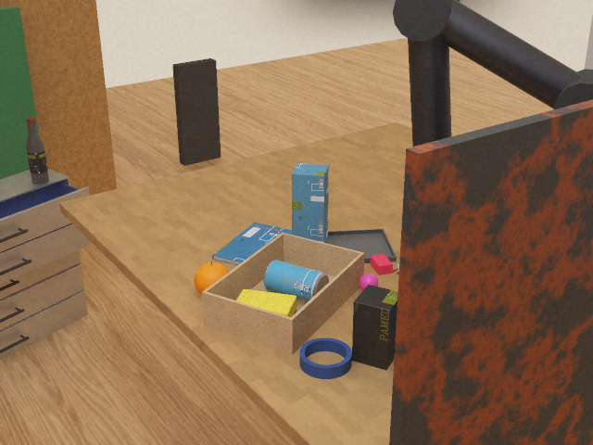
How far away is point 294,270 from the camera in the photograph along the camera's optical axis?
1.60 metres

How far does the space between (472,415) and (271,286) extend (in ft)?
2.05

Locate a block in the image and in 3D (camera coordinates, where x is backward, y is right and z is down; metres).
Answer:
(381,264), at (-1.711, 0.184, 0.092)

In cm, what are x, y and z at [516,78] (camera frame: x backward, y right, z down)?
(-135.2, 37.8, -24.7)

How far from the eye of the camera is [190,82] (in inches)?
169.87

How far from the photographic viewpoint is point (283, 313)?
4.920ft

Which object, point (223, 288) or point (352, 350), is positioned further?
point (223, 288)

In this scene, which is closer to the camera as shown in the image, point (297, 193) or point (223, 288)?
point (223, 288)

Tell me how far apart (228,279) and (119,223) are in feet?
1.66

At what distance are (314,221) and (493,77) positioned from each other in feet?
15.91

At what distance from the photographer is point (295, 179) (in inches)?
66.67

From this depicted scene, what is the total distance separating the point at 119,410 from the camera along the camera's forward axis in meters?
2.52

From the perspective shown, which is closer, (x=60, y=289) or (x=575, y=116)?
(x=575, y=116)

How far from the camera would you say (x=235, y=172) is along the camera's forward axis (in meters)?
2.27

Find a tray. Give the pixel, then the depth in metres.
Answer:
(363, 242), 1.851 metres

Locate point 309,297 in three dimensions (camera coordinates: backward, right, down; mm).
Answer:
(-1570, 27, 149)

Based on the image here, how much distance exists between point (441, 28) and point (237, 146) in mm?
3500

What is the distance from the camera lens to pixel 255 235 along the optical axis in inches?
73.78

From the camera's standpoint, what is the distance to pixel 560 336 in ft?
3.72
